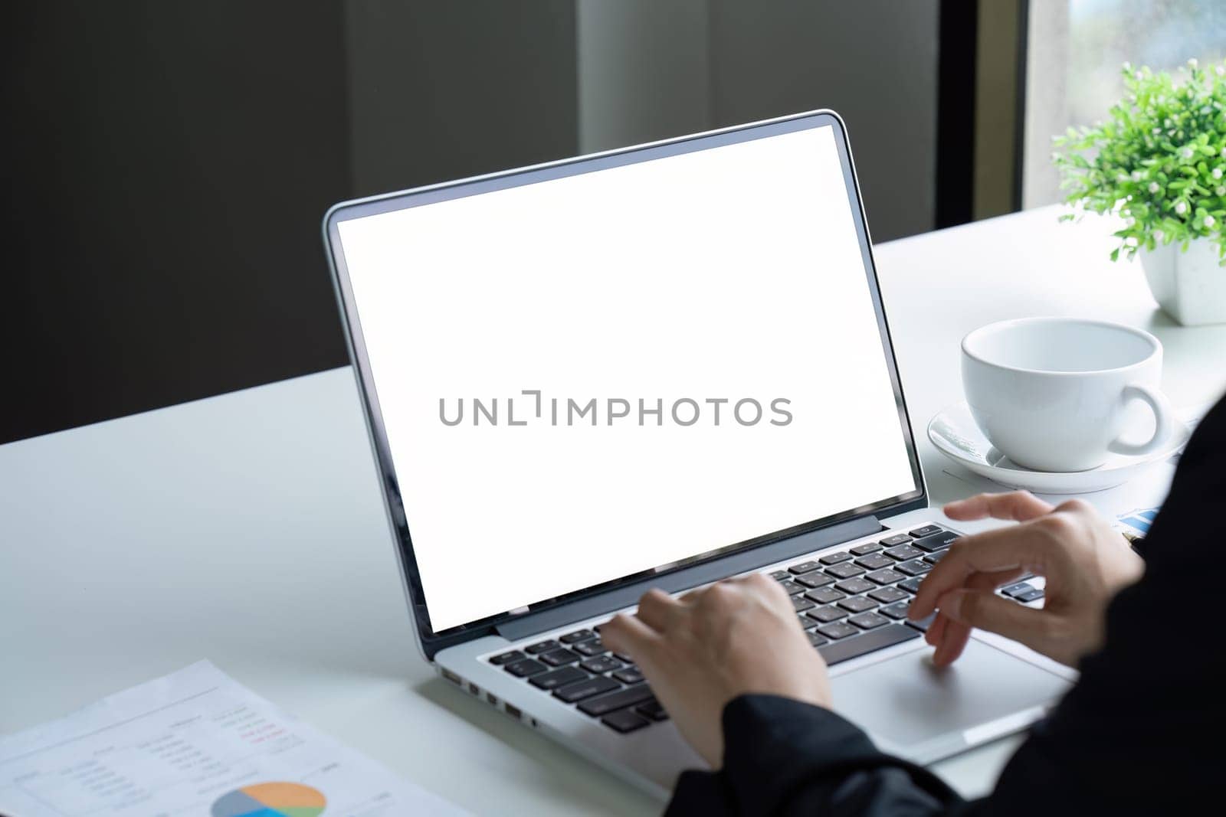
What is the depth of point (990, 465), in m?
1.592
